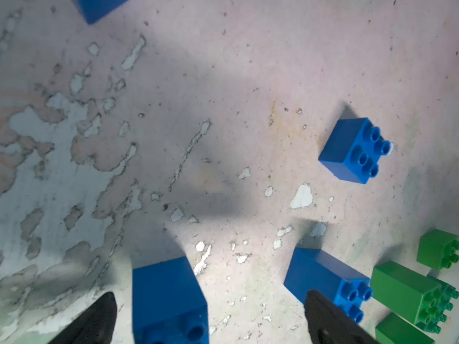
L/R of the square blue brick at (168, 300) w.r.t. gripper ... Left.
